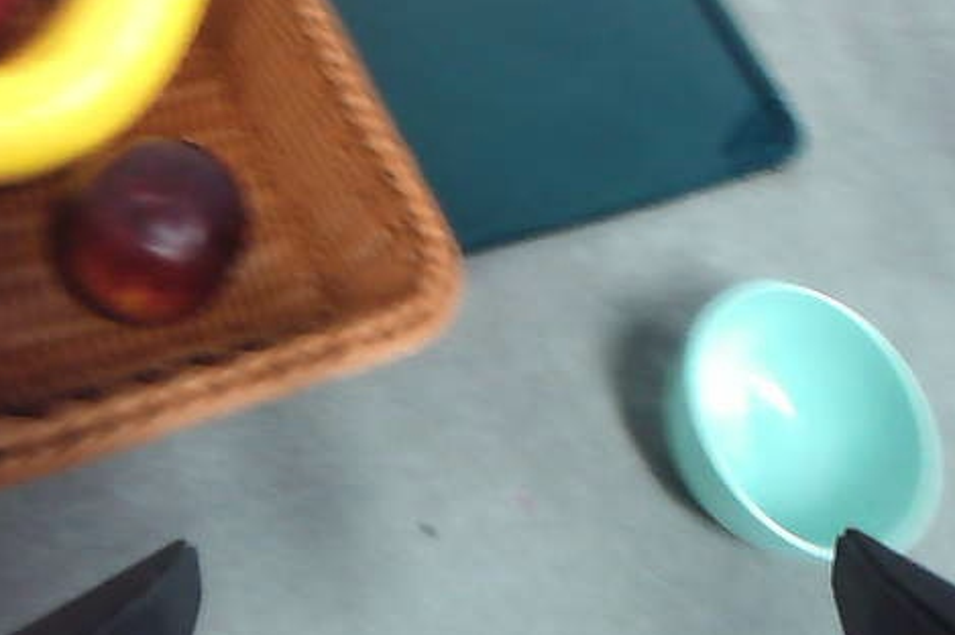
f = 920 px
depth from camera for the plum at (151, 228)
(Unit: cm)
I'd say 29.4 cm.
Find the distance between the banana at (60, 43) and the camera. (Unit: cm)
Roughly 32.6 cm.
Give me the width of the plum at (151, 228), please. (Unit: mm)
About 65 mm across.
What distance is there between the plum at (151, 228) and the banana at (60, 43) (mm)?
Straight line: 88 mm.
